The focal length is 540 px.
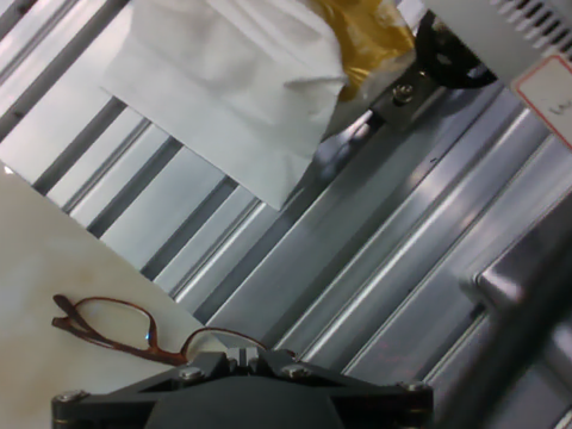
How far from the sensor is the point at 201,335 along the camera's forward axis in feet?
1.015

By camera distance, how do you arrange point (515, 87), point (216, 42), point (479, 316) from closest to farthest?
point (515, 87) < point (216, 42) < point (479, 316)

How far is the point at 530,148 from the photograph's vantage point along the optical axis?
1.077 feet

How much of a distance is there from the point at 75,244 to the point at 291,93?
0.152 meters

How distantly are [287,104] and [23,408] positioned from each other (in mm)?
227

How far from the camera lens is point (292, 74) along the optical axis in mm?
259

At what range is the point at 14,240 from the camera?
303 millimetres

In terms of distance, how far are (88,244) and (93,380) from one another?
0.078 metres

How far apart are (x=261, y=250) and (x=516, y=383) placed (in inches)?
6.61

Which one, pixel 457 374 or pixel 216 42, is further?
pixel 457 374

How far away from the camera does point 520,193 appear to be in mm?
327

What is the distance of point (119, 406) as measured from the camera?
4.33 inches

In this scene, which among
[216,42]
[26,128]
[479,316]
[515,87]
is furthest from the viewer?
[479,316]

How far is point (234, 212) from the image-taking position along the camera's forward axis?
0.315m

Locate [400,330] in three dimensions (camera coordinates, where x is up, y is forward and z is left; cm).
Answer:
(-6.8, 32.1, -6.7)

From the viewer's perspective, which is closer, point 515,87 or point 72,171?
point 515,87

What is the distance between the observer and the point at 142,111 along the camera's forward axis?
308mm

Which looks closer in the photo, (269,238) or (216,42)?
(216,42)

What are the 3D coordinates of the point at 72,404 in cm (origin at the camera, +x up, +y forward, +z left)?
(-3.9, 11.0, 4.4)

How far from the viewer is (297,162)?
1.005 feet

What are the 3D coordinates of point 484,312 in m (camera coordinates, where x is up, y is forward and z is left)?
(-0.058, 0.327, -0.116)

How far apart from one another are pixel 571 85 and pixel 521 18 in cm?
2.0

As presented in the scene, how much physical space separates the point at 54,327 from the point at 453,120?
0.262 m
